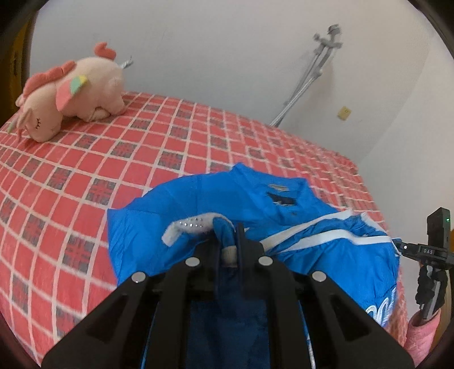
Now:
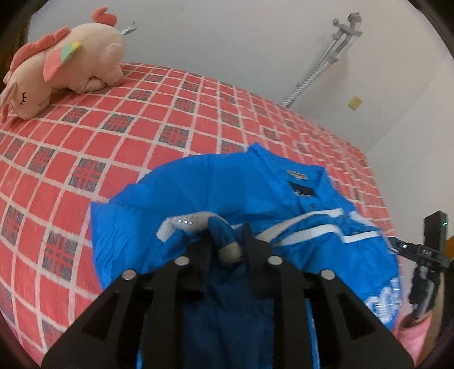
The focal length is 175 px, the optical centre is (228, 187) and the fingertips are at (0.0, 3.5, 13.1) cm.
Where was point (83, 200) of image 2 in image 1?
[98, 211]
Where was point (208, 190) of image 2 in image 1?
[197, 202]
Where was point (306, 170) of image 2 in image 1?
[287, 182]
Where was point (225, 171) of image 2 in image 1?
[212, 186]
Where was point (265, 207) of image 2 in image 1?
[246, 215]
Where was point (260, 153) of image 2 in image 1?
[242, 171]
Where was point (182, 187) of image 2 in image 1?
[176, 200]
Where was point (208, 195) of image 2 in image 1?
[198, 207]
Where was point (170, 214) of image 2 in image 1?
[175, 219]
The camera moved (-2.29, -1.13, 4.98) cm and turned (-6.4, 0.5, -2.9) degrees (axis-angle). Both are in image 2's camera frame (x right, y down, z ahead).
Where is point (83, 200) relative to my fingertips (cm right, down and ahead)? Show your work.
In image 1: (98, 211)
Lens distortion: too large to triangulate
Estimated depth ≈ 14.0 cm
Right of the camera ≈ -15.7 cm
Down from the camera ≈ 1.5 cm
From the fingertips = (right, down, depth) − fingertips = (-15.7, 1.5, 14.0) − (0.0, 3.5, 13.1) = (-15.7, -2.0, 0.9) cm
Between the fingers? no
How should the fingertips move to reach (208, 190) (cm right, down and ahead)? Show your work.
In image 1: (197, 202)
Lens distortion: too large to triangulate
Estimated depth ≈ 18.7 cm
Right of the camera = (x − centre x) × depth ÷ focal length = (208 − 228) × 18.7 ÷ 175 = -2.1 cm
Down from the camera = (y − centre y) × depth ÷ focal length = (190 − 187) × 18.7 ÷ 175 = 0.3 cm
From the fingertips = (right, down, depth) − fingertips = (-2.1, 0.3, 18.7) − (0.0, 3.5, 13.1) = (-2.1, -3.2, 5.6) cm
Between the fingers? no
